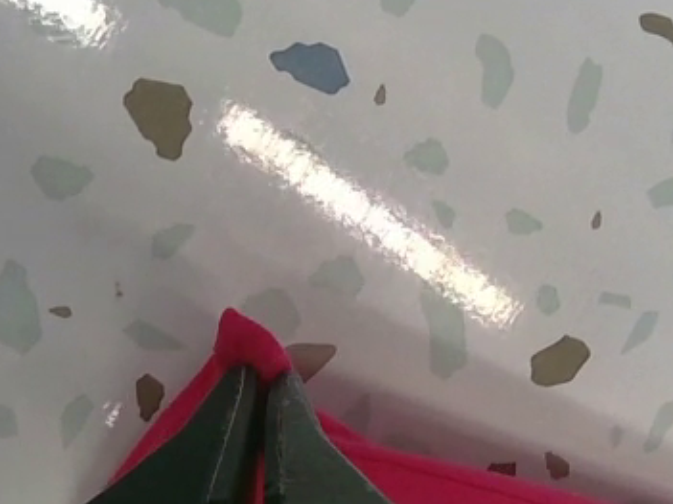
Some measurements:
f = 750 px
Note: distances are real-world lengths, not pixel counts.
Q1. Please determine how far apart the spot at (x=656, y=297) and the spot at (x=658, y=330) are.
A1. Estimated: 1.0 centimetres.

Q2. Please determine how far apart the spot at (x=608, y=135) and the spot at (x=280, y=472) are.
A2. Estimated: 15.2 centimetres.

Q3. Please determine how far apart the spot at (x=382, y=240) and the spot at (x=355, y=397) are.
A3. Estimated: 4.4 centimetres.

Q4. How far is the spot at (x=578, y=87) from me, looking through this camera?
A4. Approximately 20.1 centimetres.

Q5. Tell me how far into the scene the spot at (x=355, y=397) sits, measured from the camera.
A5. 20.3 centimetres, roughly.

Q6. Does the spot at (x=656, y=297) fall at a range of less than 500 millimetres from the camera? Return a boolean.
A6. true

